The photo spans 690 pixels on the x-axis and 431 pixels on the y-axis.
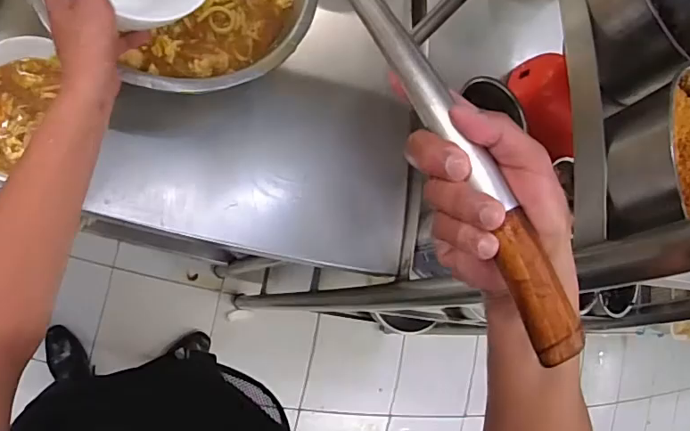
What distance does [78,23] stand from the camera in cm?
39.0

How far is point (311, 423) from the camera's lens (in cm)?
152.4

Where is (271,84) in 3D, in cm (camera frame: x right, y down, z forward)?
(-9.5, -17.0, 69.6)

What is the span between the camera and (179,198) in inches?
25.18

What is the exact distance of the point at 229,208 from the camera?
65.8cm

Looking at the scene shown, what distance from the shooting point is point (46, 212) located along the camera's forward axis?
13.97 inches

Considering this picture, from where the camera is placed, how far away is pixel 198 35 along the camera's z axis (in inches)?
23.73

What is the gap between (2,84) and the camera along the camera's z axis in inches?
20.92

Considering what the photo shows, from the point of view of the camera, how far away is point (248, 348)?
1.494 meters

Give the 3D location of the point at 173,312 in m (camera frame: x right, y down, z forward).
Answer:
(-0.449, 0.276, 1.433)

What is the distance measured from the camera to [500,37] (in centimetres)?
93.1

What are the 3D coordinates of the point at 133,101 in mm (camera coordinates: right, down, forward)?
(-259, -139, 627)
